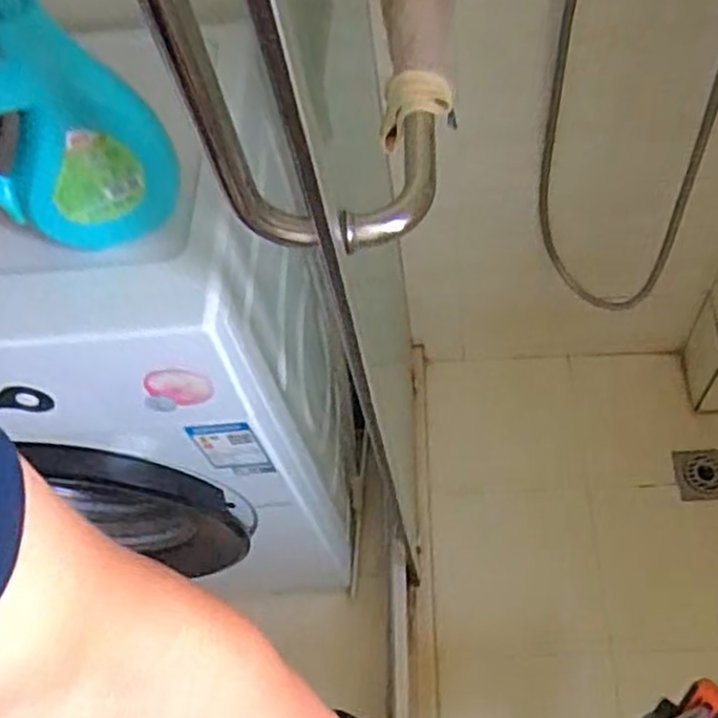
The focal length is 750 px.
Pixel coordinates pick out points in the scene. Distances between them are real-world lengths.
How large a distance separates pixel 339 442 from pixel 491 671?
472mm

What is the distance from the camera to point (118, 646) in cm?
28.7

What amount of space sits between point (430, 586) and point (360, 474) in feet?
0.78

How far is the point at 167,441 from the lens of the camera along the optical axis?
0.82 metres

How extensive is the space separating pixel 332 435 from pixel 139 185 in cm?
59.6

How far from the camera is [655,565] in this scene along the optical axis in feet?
4.34

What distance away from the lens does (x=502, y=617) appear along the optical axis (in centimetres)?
130.2

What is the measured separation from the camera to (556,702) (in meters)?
1.21

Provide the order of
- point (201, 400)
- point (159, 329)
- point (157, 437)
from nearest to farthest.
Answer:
point (159, 329) < point (201, 400) < point (157, 437)

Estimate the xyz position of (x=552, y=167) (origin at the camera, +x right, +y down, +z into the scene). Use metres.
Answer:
(0.290, -0.284, 1.115)

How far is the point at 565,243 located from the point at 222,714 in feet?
3.48

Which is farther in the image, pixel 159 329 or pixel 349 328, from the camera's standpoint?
pixel 159 329

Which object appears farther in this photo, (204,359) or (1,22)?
(204,359)

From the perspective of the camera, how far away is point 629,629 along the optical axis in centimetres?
126.8

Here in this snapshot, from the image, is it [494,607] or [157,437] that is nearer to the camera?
[157,437]

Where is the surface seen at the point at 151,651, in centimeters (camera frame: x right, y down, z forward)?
(-8.1, 11.6, 29.9)

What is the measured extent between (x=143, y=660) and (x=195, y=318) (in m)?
0.40

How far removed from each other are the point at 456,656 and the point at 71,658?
1104 millimetres

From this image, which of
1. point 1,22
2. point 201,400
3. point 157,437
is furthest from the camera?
point 157,437

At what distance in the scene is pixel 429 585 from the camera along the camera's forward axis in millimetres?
1326

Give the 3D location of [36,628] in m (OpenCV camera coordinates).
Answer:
(-0.105, 0.089, 0.253)

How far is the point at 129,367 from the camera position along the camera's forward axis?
71.1 cm

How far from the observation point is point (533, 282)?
4.423 ft
